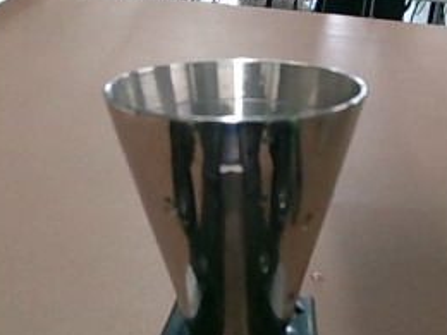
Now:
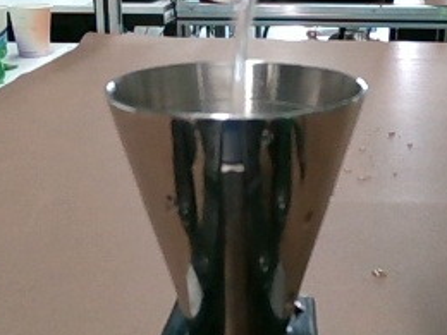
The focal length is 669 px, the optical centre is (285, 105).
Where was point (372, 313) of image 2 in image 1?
hidden
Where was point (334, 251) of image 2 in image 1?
hidden
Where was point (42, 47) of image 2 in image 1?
out of view
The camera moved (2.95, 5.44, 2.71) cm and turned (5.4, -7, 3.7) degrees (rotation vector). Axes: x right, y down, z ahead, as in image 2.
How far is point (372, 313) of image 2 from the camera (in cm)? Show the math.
Same point in image 1: hidden, so can't triangulate
Estimated depth ≈ 38.7 cm
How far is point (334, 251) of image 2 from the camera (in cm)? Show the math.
Same point in image 1: hidden, so can't triangulate
Estimated depth ≈ 45.9 cm
